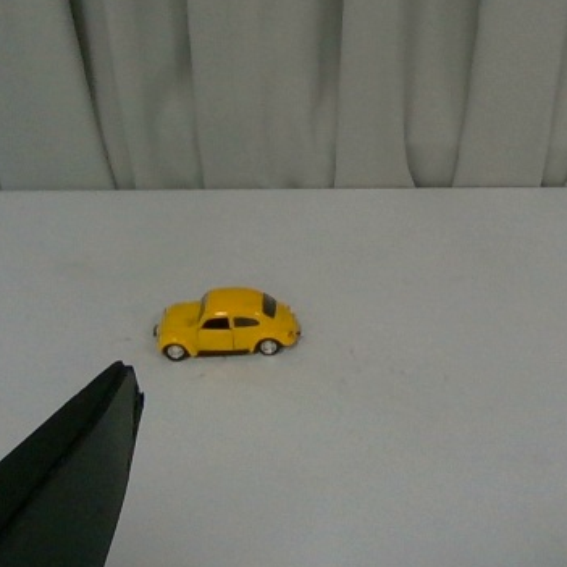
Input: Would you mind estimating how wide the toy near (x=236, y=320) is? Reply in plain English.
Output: A grasp on the toy near (x=236, y=320) requires a jaw opening of about 0.047m.
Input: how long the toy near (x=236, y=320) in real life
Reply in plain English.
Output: Along its longest axis, the toy near (x=236, y=320) measures 0.101m.
